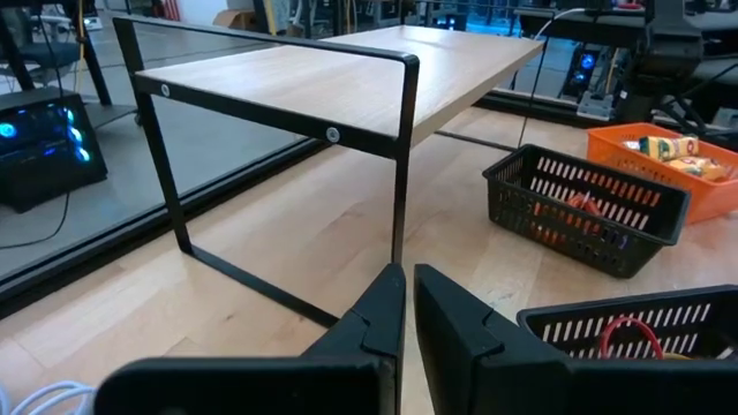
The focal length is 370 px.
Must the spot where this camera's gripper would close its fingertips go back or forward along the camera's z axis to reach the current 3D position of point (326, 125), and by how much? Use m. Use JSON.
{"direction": "forward", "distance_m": 0.075}

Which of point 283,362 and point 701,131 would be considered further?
point 701,131

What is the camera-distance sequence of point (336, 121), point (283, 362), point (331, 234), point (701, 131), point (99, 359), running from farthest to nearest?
1. point (701, 131)
2. point (331, 234)
3. point (99, 359)
4. point (336, 121)
5. point (283, 362)

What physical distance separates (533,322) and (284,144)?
37.7 cm

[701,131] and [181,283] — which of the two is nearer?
[181,283]

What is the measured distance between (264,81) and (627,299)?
26.3 centimetres

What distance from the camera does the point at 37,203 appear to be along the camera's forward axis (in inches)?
70.55

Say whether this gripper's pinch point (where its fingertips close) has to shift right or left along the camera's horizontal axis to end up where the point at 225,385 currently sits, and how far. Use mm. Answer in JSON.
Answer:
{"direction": "left", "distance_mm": 24}

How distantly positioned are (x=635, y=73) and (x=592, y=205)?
331mm

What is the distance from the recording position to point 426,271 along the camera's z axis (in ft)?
0.328

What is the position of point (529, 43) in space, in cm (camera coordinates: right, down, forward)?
(19.7, -20.9, 46.2)

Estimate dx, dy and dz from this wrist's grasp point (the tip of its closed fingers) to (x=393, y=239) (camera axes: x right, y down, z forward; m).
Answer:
(0.001, -0.004, 0.085)

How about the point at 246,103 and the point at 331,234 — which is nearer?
the point at 246,103

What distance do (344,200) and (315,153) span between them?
12.6cm

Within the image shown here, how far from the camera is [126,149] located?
2.352 meters

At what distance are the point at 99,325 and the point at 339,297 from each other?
0.170 m

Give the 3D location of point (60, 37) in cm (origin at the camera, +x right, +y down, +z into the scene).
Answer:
(-210.7, -117.6, 250.2)

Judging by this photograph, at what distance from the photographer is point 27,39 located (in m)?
2.316

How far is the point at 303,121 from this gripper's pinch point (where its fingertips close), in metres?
0.114

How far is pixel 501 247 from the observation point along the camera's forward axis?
1.149ft

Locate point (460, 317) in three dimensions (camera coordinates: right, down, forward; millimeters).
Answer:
(17, 21, 72)

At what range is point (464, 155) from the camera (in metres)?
0.527

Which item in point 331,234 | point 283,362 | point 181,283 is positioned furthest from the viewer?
point 331,234

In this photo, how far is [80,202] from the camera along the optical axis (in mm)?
1827

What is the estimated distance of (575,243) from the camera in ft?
1.074

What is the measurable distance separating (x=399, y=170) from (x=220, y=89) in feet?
0.413

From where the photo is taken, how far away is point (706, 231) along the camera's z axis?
386 mm
